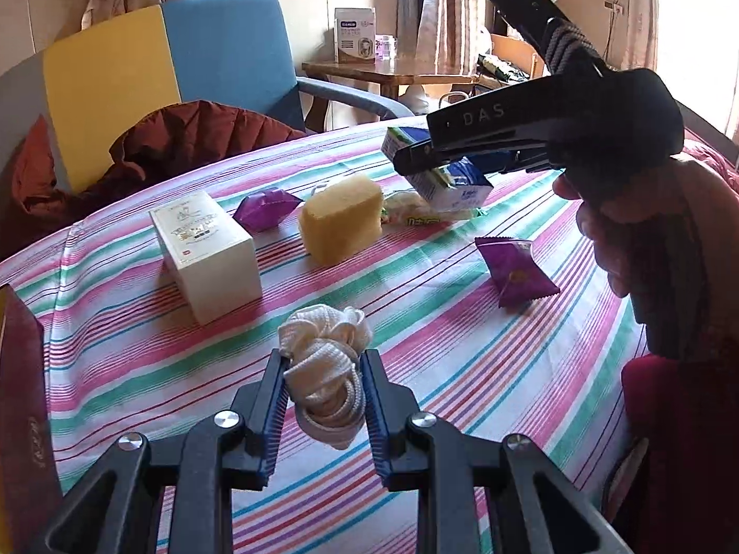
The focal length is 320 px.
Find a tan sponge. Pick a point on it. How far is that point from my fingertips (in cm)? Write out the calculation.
Where the fingertips would meet: at (323, 356), depth ≈ 13.1 cm
Tan sponge: at (341, 217), depth ≈ 21.7 cm
Ahead = object depth − fingertip depth = 21.7 − 13.1 = 8.6 cm
Right of the fingertips ≈ 1.2 cm
Down from the fingertips ≈ -7.2 cm
Distance = √(ahead² + right² + down²) = √(8.6² + 1.2² + (-7.2)²) = 11.3 cm
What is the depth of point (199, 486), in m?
0.051
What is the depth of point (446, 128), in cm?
13.0
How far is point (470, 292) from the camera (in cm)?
22.1
